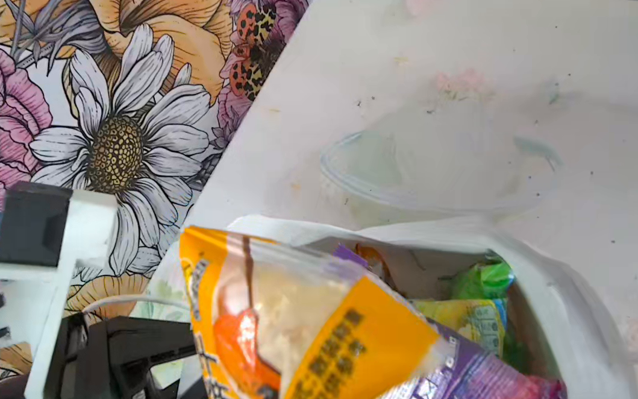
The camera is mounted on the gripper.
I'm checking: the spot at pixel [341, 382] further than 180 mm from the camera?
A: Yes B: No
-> B
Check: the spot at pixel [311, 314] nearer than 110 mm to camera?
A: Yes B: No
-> A
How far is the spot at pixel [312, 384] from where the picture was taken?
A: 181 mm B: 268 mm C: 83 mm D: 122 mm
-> C
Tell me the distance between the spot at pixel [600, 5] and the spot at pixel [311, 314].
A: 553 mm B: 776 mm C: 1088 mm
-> A
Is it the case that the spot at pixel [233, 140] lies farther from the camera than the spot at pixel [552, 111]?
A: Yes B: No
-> A
